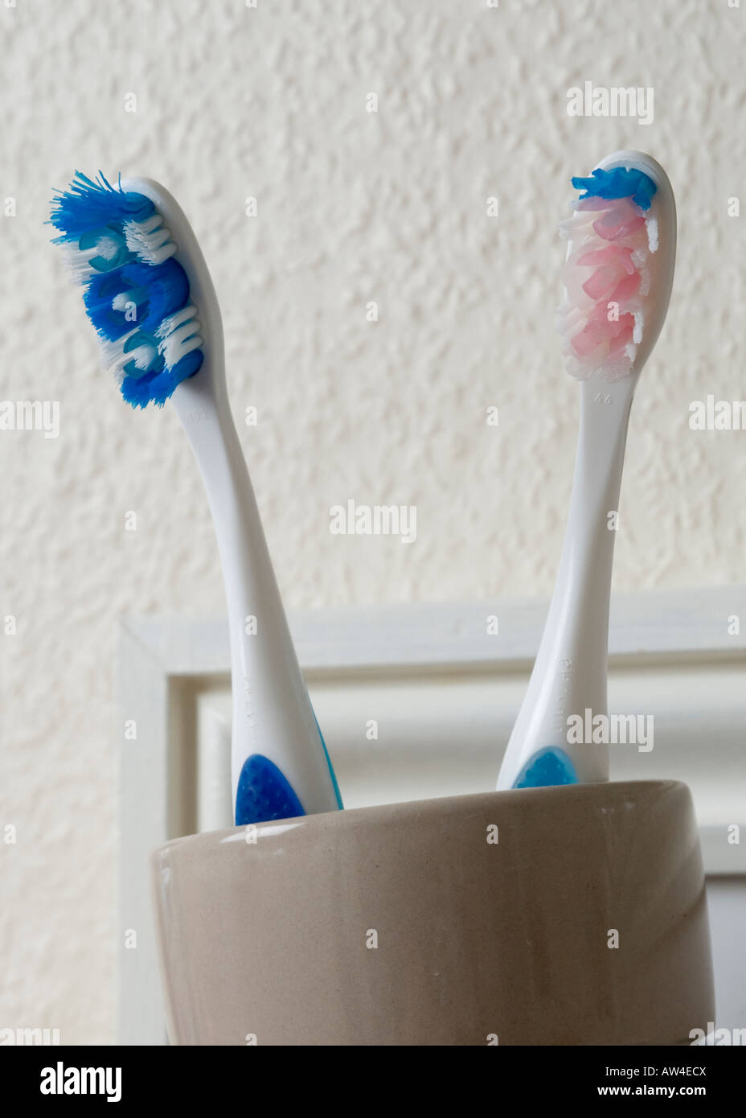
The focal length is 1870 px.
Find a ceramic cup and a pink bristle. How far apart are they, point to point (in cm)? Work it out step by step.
Ceramic cup: at (444, 923), depth ≈ 22.0 cm
Pink bristle: at (604, 285), depth ≈ 25.2 cm
Offset in the image plane ≈ 8.3 cm
Depth offset = 25.2 − 22.0 = 3.2 cm
Distance = √(offset in the image plane² + depth offset²) = √(8.3² + 3.2²) = 8.9 cm
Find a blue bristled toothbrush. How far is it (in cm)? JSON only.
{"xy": [189, 373], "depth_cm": 25.4}
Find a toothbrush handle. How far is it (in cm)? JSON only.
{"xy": [257, 635], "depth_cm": 24.6}
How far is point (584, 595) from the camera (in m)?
0.25
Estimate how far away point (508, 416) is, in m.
0.33
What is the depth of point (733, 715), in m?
0.30
